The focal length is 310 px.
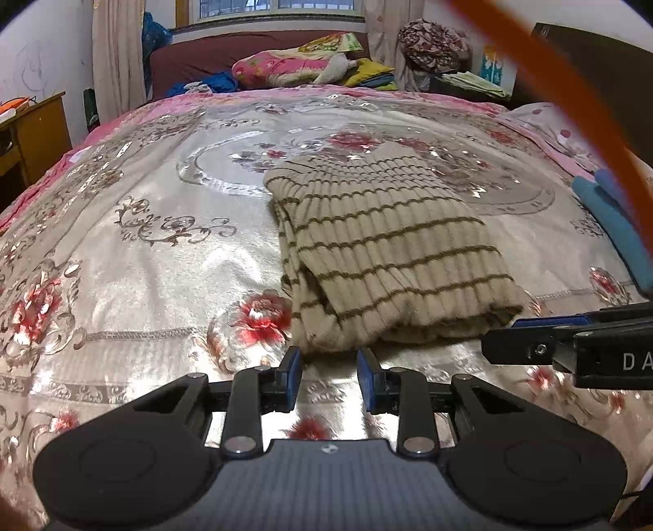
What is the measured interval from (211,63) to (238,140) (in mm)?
1762

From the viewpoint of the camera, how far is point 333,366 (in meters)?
0.20

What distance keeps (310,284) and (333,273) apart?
1.8 centimetres

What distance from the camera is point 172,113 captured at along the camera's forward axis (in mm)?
770

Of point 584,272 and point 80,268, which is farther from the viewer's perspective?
point 584,272

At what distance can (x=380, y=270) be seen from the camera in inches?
8.11

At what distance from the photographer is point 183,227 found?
0.28 metres

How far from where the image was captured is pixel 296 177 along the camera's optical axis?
0.27 meters

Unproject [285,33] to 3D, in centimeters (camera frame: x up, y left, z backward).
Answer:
(169.6, 29.8, -153.2)

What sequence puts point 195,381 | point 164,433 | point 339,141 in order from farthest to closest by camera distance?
point 339,141 → point 195,381 → point 164,433

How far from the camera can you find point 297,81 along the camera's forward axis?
1.39 meters

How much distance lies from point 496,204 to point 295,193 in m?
0.30

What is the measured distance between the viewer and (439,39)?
1371mm

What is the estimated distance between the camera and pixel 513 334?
0.11 meters

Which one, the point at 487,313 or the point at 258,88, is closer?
the point at 487,313

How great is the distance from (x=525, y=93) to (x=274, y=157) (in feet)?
4.84

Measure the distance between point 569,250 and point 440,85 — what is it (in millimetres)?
1719

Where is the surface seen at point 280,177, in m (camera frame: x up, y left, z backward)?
(0.096, 0.045, -0.264)

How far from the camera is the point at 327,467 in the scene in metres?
0.05

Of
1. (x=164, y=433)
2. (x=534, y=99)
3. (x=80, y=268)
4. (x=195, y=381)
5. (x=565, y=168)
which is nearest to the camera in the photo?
(x=164, y=433)

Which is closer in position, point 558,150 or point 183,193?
point 183,193

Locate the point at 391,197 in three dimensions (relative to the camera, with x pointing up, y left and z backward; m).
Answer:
(0.072, -0.052, -0.242)

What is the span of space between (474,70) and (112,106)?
254.8cm
